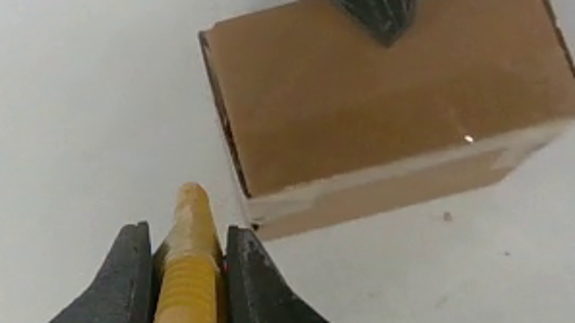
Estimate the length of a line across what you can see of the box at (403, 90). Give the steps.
Actual size ≈ 10.9 cm
Opposite edges: (226, 137), (563, 48)
Size in the image = √((563 - 226)² + (137 - 48)²) = 349 px
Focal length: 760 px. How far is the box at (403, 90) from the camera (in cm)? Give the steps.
Depth = focal length × actual size / size in the image = 760 × 10.9 / 349 = 23.7 cm
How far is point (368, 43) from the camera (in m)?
0.242
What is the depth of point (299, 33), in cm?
24.5
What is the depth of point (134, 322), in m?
0.095
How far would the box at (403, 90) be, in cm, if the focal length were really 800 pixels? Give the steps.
Depth = focal length × actual size / size in the image = 800 × 10.9 / 349 = 25.0 cm
